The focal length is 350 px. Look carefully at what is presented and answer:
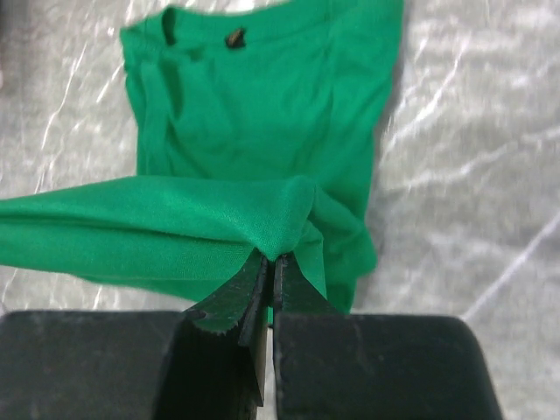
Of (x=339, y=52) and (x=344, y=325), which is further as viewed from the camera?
(x=339, y=52)

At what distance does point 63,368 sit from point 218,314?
46 millimetres

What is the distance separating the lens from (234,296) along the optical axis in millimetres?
88

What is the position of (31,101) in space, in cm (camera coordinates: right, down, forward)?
(-28.3, -11.8, 37.5)

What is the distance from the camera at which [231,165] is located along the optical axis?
274 mm

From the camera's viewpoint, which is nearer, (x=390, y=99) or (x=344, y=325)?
(x=344, y=325)

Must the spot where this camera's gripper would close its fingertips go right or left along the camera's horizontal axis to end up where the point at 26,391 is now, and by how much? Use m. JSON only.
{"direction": "left", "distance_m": 0.017}

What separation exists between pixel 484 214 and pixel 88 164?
360 millimetres

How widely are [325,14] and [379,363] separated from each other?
0.25m

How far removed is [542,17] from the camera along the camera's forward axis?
0.634 feet

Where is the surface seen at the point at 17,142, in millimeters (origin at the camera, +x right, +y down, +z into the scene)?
(-313, -77, 394)

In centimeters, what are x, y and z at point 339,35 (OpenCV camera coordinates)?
(3.5, -11.6, 22.9)

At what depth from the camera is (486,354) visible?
22.9cm

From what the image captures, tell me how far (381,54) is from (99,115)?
0.894 ft

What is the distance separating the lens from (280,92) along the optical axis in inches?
10.05

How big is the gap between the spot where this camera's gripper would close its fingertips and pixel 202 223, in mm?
39

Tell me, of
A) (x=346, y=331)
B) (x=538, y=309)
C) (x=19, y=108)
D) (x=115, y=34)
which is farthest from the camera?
(x=19, y=108)

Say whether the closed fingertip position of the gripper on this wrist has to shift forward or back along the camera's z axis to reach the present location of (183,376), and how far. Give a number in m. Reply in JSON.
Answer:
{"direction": "back", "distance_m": 0.113}

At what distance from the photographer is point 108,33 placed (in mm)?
318

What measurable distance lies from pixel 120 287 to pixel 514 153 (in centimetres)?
36.7

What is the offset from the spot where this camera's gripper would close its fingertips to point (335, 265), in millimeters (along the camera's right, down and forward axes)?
(39, 21, 89)

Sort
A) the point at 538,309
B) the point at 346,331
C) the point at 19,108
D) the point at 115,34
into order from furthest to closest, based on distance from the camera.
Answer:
the point at 19,108 > the point at 115,34 > the point at 538,309 > the point at 346,331

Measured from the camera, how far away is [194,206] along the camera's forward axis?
0.538 ft

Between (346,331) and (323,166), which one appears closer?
(346,331)

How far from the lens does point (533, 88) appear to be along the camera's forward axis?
0.20 metres

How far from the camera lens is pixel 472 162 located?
217mm

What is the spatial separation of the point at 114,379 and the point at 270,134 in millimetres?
240
